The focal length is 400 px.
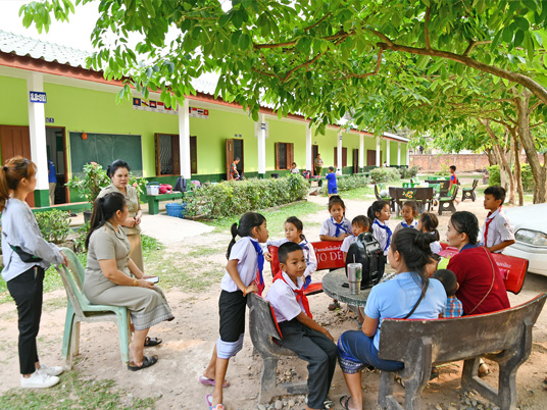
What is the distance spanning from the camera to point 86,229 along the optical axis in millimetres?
7252

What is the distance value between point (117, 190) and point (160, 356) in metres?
1.75

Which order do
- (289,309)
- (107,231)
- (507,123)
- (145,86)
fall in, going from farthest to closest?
1. (507,123)
2. (145,86)
3. (107,231)
4. (289,309)

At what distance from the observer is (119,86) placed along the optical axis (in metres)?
10.2

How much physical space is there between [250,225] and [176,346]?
1.70 meters

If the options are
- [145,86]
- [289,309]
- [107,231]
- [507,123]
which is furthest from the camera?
[507,123]

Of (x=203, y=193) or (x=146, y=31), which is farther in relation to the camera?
(x=203, y=193)

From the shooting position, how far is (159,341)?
3.86 meters

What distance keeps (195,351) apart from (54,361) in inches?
47.4

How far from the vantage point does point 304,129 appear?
2073cm

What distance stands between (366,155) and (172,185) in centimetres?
2104

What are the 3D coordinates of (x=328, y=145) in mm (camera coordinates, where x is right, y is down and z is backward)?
(3247, -3549, -23640)

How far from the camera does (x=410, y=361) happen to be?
231 centimetres

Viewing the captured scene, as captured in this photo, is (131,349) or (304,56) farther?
(304,56)

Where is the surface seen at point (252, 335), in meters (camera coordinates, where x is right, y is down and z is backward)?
(-0.15, 0.91, -2.78)

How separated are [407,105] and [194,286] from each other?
4351mm

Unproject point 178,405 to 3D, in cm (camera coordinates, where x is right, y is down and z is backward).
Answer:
(-69, 145, -288)

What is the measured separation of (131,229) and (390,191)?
9405mm

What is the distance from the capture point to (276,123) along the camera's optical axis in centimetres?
1833

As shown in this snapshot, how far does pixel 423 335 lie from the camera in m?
2.26

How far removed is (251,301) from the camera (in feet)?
9.08

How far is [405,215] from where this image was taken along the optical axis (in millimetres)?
4742

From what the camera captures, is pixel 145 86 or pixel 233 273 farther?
pixel 145 86
